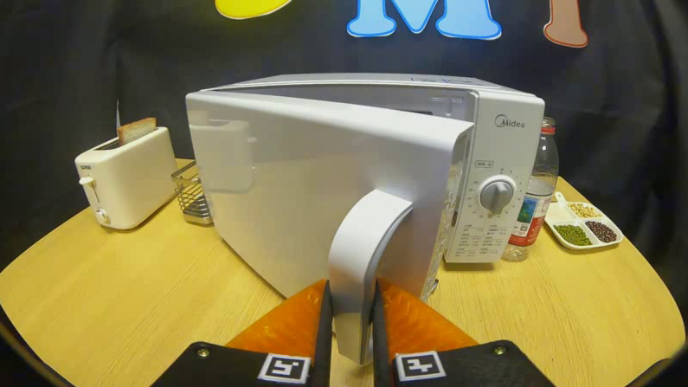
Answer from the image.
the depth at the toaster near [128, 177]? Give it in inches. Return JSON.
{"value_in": 15.8}
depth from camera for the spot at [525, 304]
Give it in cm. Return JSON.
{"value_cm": 25.5}
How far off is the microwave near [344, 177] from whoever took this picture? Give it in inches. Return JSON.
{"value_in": 5.4}
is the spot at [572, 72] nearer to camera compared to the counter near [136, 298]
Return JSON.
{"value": false}
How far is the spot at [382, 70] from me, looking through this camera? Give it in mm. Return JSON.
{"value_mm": 585}
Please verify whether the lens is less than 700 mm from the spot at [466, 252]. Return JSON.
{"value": true}
